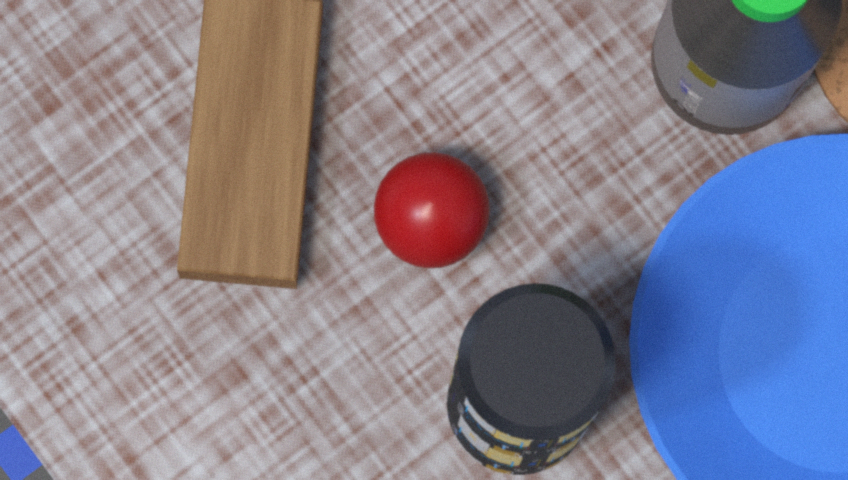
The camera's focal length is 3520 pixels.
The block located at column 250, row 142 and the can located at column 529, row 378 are 18 cm apart.
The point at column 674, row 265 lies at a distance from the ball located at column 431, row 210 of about 9 cm.
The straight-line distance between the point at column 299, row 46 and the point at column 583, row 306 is 18 cm.
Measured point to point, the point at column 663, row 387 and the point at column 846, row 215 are 10 cm apart.
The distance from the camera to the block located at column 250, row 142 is 130 cm.
